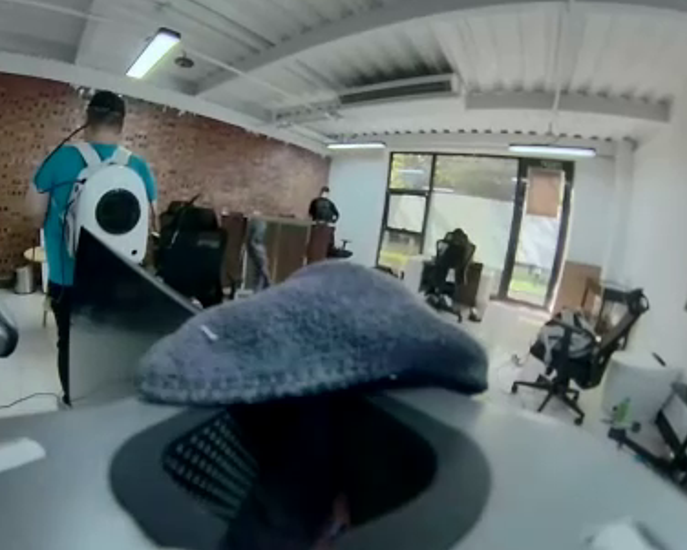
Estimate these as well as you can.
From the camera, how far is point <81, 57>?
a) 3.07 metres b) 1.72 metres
b
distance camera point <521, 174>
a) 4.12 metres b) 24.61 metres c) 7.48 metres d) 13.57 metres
a
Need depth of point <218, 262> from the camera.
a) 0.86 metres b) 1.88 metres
b
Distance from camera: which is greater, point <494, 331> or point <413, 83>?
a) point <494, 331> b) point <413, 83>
a
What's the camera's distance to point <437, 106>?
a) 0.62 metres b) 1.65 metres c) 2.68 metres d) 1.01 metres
c
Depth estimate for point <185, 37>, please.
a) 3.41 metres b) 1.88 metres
b
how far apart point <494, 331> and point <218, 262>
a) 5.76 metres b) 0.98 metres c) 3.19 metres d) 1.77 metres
c
